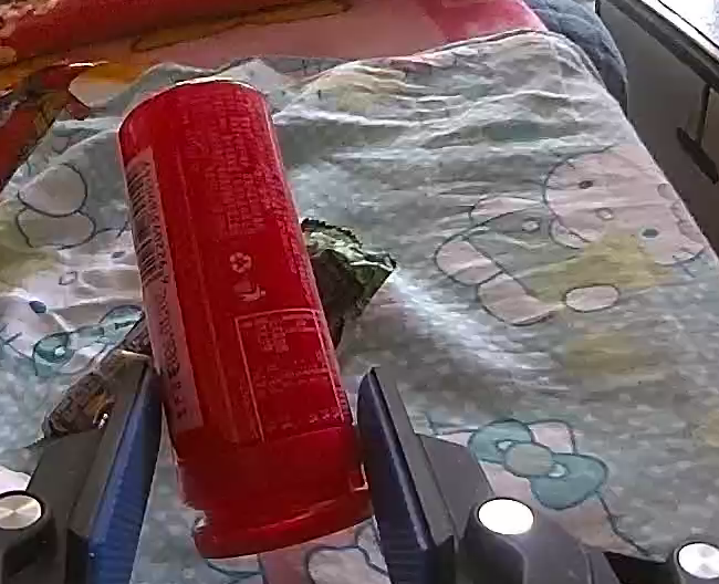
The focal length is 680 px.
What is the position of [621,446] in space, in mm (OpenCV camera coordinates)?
(83, 49, 198)

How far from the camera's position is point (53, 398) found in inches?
8.96

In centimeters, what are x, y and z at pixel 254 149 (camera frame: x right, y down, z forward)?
(-2.1, -2.8, 13.1)

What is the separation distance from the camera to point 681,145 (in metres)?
0.812

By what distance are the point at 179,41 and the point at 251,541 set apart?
0.429 meters

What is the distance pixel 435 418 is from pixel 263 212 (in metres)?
0.113

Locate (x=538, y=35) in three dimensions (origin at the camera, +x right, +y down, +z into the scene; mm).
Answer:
(108, -146, 367)

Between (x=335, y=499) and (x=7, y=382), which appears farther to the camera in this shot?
(x=7, y=382)

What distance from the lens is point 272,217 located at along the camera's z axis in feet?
0.416

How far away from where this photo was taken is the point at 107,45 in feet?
1.532

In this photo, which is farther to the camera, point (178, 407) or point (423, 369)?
point (423, 369)

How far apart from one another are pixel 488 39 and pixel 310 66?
109mm

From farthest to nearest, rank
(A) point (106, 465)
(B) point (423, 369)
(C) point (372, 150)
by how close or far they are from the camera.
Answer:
(C) point (372, 150) → (B) point (423, 369) → (A) point (106, 465)

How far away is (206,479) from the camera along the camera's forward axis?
0.362ft

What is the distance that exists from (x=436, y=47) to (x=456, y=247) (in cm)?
19.3

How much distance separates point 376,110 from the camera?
338mm

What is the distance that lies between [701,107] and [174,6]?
0.625 metres

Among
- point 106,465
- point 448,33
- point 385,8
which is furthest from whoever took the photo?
point 385,8

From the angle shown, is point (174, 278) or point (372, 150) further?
point (372, 150)

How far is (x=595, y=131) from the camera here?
0.318 meters

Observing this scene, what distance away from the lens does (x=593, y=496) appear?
0.187m

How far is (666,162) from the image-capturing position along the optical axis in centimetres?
86.3

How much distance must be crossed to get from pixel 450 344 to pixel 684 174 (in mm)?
739
